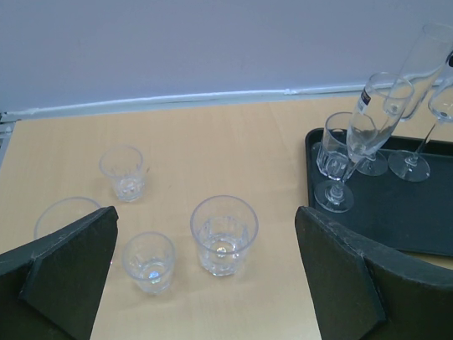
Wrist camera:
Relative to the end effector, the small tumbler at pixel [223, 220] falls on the right.
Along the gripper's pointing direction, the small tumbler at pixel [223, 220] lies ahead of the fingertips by 16cm.
